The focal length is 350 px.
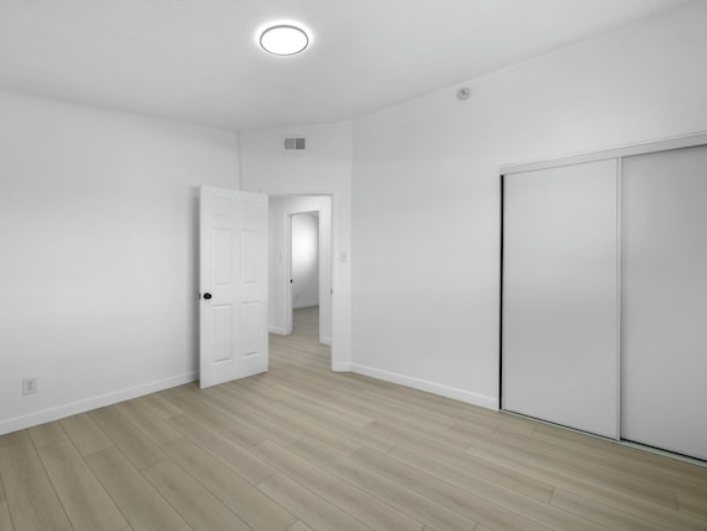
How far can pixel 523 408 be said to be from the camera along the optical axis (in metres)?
2.93

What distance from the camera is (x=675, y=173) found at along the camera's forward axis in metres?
2.34

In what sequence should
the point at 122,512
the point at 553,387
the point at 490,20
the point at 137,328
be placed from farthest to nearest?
the point at 137,328, the point at 553,387, the point at 490,20, the point at 122,512

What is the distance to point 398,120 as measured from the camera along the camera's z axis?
11.9 ft

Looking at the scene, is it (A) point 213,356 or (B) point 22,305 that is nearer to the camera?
(B) point 22,305

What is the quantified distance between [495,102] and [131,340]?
4.01 m

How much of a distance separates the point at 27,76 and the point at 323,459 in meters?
3.59

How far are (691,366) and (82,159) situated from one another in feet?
16.1

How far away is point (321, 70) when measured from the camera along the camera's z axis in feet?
9.29

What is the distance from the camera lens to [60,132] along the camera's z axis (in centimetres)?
299

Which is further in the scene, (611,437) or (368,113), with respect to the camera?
(368,113)

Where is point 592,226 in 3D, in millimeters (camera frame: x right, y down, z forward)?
(1723, -279, 2611)

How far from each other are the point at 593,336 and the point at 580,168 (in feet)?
4.02

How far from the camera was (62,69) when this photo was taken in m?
2.58

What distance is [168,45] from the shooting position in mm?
2408

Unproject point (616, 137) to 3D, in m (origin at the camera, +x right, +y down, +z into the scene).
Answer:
(1.82, -0.89, 2.51)

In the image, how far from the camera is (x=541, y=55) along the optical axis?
278 centimetres

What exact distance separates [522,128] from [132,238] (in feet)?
12.1

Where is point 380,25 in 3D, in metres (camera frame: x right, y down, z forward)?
(0.17, -1.56, 2.30)

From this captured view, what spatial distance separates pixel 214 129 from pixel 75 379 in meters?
2.89

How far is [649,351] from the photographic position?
244cm

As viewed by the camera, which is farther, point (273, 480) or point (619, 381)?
point (619, 381)

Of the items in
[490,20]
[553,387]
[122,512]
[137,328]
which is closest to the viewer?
[122,512]
